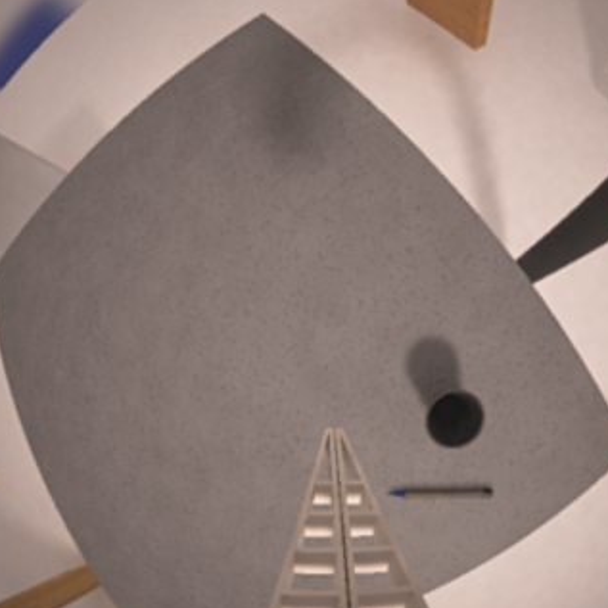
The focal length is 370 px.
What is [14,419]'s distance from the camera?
1.834 metres

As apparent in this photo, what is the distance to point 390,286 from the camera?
1.529 feet

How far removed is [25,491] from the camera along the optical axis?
5.766 feet

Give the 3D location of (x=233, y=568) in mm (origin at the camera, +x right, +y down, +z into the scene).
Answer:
(-114, 422, 472)

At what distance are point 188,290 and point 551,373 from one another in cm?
53.0

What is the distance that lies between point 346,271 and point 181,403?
0.315 m

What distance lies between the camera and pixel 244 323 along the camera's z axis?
1.684ft

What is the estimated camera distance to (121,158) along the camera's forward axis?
2.062ft

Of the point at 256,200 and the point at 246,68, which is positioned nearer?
the point at 256,200

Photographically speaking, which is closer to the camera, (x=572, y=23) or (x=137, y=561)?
(x=137, y=561)

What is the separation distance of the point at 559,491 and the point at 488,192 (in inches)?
47.15

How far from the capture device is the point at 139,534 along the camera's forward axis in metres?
0.522

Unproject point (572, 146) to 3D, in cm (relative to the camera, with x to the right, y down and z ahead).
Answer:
(116.0, -66.2, 117.9)

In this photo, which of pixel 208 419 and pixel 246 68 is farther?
pixel 246 68

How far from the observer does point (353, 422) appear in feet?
1.500

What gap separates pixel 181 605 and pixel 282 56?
3.344 ft

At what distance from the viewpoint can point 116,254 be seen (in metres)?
0.596
